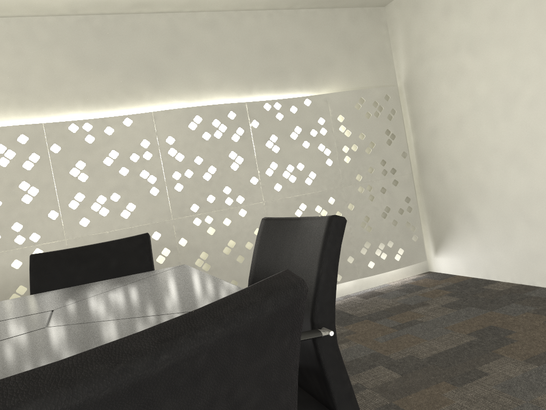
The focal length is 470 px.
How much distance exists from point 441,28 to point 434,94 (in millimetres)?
424

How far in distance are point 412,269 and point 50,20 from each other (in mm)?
2908

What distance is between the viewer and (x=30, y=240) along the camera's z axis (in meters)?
2.57

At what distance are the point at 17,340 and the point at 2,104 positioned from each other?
7.27 feet

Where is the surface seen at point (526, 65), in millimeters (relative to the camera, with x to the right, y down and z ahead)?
(1371, -753, 2562)

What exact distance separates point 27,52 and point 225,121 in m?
1.17

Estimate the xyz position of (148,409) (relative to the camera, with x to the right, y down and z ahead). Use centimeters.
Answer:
(-8, 13, 31)

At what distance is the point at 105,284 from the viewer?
50.5 inches

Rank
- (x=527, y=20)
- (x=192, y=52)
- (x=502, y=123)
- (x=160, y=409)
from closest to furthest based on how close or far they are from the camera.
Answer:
1. (x=160, y=409)
2. (x=527, y=20)
3. (x=502, y=123)
4. (x=192, y=52)

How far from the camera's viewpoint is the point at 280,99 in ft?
10.5

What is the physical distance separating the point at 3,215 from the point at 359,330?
200cm

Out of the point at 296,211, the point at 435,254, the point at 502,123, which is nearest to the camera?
the point at 502,123

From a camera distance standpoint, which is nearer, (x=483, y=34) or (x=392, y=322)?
(x=392, y=322)

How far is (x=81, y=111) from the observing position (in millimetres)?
2733

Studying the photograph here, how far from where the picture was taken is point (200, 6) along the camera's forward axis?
2.92 meters

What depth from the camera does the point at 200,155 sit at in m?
2.91

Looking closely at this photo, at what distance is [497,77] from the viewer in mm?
2744

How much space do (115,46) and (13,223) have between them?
1174mm

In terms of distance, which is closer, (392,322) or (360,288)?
(392,322)

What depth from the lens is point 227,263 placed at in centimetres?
295

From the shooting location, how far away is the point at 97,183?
2684mm

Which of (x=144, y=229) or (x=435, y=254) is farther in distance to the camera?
(x=435, y=254)

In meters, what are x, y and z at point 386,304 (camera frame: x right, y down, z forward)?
(0.71, 0.62, 2.93)
